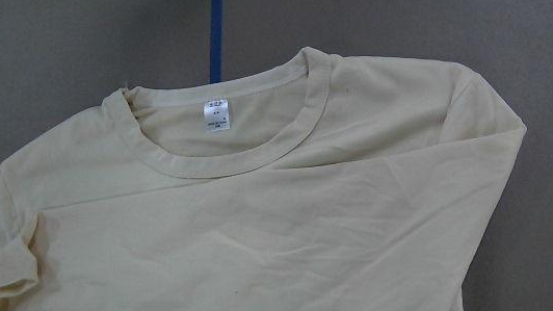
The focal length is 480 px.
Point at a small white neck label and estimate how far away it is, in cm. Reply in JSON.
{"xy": [217, 121], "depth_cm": 39.6}
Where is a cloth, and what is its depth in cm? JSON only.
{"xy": [298, 207], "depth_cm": 36.8}
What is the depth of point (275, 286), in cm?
36.1
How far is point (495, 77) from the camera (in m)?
0.354
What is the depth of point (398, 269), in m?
0.337
